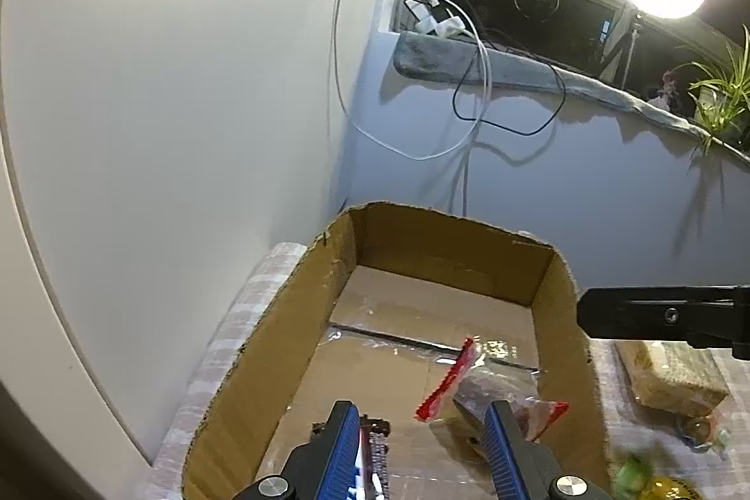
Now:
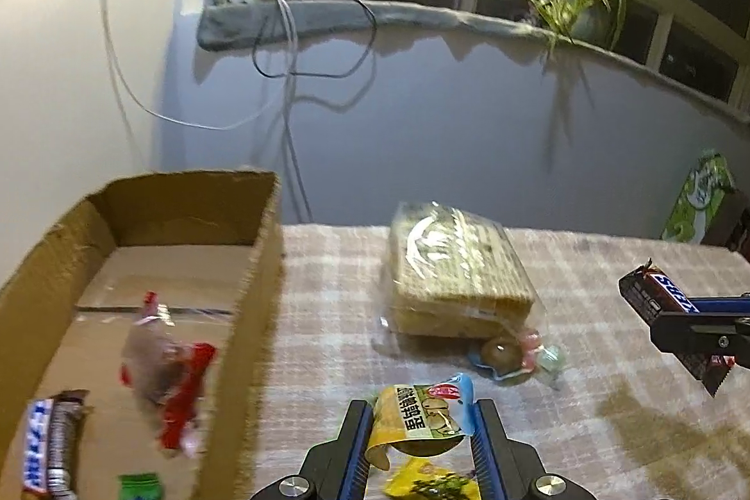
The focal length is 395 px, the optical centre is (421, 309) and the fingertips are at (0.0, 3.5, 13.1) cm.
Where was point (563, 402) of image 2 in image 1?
[726, 468]
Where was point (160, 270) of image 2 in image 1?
[421, 304]
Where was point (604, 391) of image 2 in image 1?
out of view
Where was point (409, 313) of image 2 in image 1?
[656, 391]
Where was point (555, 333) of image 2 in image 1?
[733, 418]
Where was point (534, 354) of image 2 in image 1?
[715, 431]
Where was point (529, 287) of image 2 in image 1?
[725, 383]
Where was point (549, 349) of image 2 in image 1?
[725, 428]
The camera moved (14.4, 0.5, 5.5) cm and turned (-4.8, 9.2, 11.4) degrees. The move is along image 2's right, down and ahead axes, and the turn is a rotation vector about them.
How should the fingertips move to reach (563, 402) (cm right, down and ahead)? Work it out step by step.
In image 1: (726, 468)
Lens distortion: too large to triangulate
Depth by eye ≈ 22.3 cm
Right of the camera ≈ 8.5 cm
Down from the camera ≈ 5.6 cm
Offset = (right, down, depth) − fingertips = (8.5, 5.6, 22.3) − (0.0, 3.5, 13.1) = (8.5, 2.1, 9.2) cm
Is that point where the fingertips would close? no
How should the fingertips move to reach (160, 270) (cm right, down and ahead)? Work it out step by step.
In image 1: (421, 304)
Lens distortion: too large to triangulate
Depth by eye ≈ 24.8 cm
Right of the camera ≈ -19.6 cm
Down from the camera ≈ -3.0 cm
Offset = (right, down, depth) − fingertips = (-19.6, -3.0, 24.8) − (0.0, 3.5, 13.1) = (-19.6, -6.5, 11.7) cm
Is that point where the fingertips would close? no
